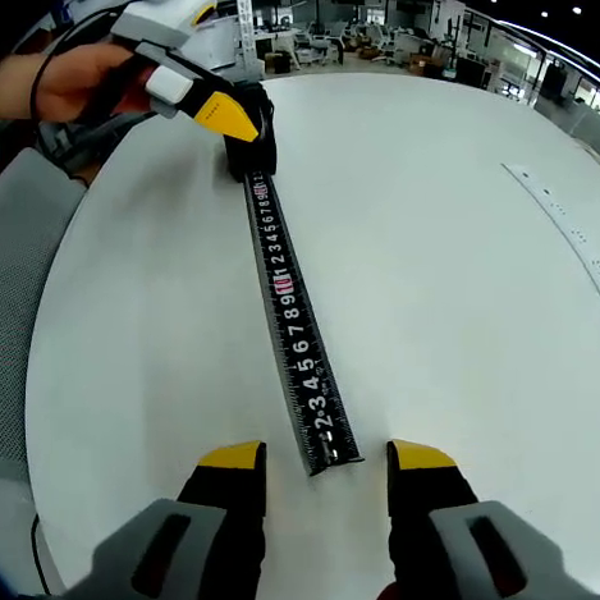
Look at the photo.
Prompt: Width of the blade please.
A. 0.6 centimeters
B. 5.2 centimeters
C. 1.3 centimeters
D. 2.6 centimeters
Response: D

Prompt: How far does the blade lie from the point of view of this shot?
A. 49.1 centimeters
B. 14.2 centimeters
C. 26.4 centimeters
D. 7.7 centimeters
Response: B

